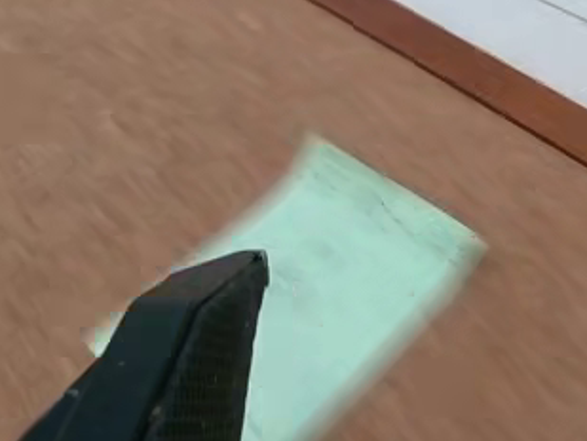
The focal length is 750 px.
1. Find the depth of the surface at column 204, row 301. Answer in centimeters. No need to be exact.
8 centimetres
2. Find the depth of the surface at column 247, row 240. Answer in centimeters. No need to be exact.
18 centimetres
3. Find the depth of the surface at column 316, row 202. Answer in centimeters. No need to be exact.
19 centimetres
4. Find the depth of the surface at column 466, row 192. Answer in centimeters. No need to be exact.
19 centimetres
5. Find the depth of the surface at column 14, row 145. Answer in centimeters. No need to be exact.
21 centimetres
6. Find the depth of the surface at column 407, row 333. Answer in centimeters. No need to be exact.
16 centimetres
